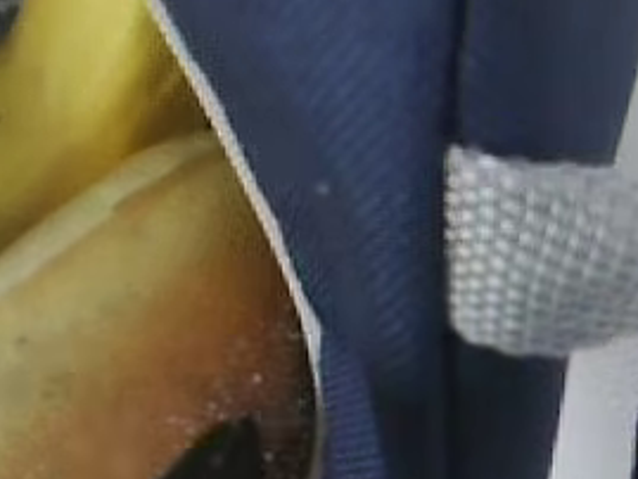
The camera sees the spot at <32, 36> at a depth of 211 millimeters.
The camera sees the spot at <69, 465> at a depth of 169 millimeters.
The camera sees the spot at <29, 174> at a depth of 217 millimeters.
